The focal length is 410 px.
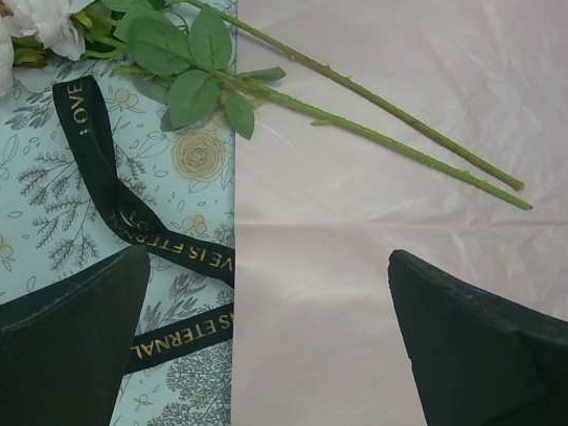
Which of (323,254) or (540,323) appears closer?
(540,323)

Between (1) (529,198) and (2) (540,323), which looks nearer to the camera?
(2) (540,323)

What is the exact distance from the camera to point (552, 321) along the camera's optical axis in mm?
85

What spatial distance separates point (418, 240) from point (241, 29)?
211 mm

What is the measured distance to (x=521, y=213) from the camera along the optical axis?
0.331 m

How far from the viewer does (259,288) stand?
297 millimetres

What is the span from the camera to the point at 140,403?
0.951ft

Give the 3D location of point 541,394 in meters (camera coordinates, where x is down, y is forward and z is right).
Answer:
(0.030, 0.068, 0.042)

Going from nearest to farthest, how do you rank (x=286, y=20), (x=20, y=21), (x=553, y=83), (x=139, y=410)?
(x=20, y=21)
(x=139, y=410)
(x=286, y=20)
(x=553, y=83)

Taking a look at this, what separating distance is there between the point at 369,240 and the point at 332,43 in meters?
0.155

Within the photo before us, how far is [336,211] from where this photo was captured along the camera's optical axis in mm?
311

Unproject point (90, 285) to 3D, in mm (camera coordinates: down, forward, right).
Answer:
(18, 102, -49)

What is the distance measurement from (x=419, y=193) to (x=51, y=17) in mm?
282

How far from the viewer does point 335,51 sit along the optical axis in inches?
12.53

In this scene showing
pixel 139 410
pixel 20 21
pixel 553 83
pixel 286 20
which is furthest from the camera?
pixel 553 83

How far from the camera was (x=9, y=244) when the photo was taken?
0.933 feet

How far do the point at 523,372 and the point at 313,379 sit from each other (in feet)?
0.815

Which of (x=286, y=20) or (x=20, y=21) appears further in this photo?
(x=286, y=20)

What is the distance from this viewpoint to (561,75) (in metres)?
0.343

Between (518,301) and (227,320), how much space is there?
0.747ft

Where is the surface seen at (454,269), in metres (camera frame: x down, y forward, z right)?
(0.044, 0.322, 0.132)

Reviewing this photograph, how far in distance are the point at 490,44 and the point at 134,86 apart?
286 millimetres

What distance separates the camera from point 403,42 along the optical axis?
1.071ft
